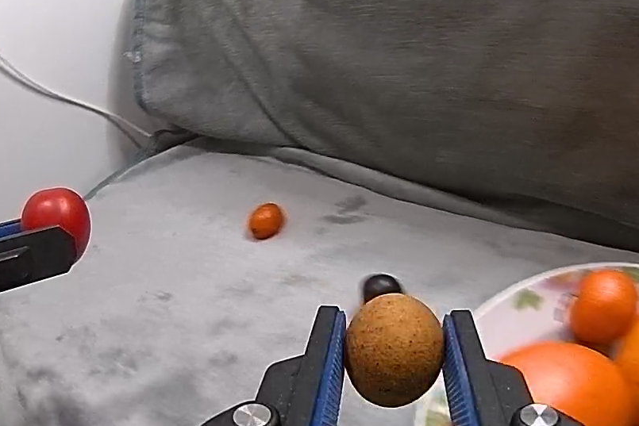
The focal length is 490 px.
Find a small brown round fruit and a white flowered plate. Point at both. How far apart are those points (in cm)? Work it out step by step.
Small brown round fruit: at (395, 334), depth ≈ 10.8 cm
White flowered plate: at (528, 312), depth ≈ 23.4 cm
Offset across the image ≈ 7.3 cm
Depth offset = 23.4 − 10.8 = 12.6 cm
Total distance = √(offset across the image² + depth offset²) = √(7.3² + 12.6²) = 14.6 cm
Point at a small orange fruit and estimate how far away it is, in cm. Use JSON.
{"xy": [576, 380], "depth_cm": 15.3}
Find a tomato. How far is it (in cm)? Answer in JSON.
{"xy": [48, 209], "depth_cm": 16.1}
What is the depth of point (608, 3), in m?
0.21
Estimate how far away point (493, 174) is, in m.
0.31
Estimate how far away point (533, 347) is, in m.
0.17
